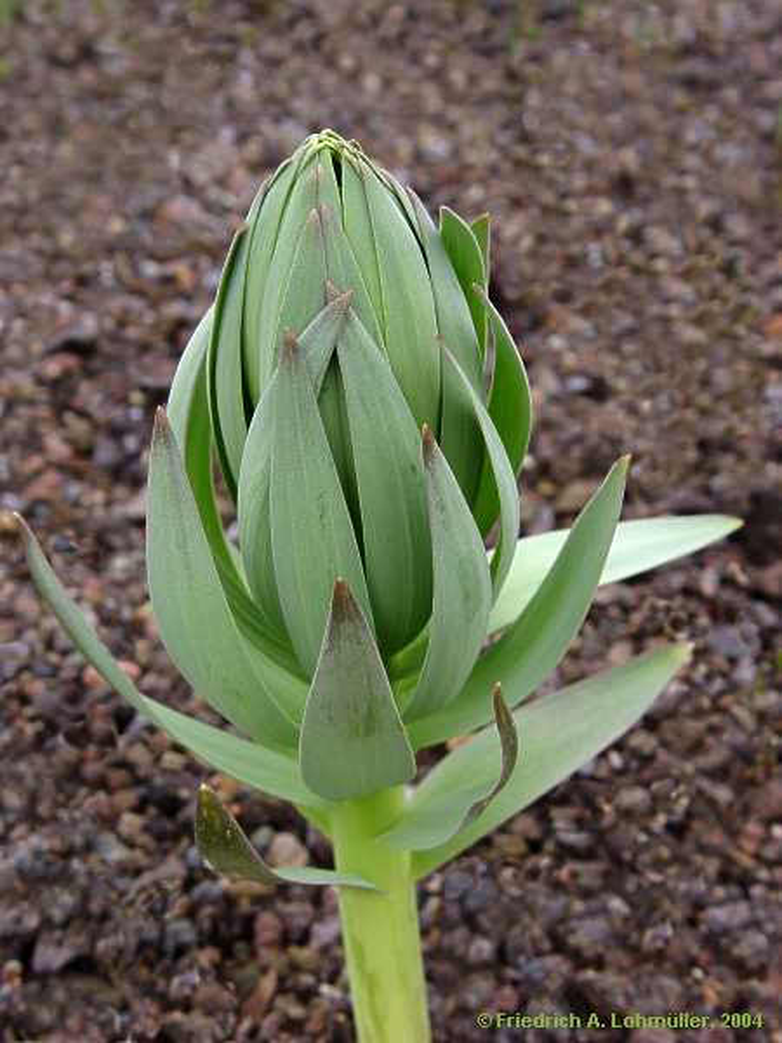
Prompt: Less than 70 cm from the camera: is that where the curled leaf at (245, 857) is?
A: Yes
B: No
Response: A

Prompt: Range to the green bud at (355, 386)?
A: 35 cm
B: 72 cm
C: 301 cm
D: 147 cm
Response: A

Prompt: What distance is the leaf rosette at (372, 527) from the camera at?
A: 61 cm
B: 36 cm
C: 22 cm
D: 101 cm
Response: B

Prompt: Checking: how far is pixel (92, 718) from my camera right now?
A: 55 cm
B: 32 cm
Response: A

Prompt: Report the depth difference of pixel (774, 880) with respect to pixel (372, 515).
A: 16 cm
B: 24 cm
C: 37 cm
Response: A

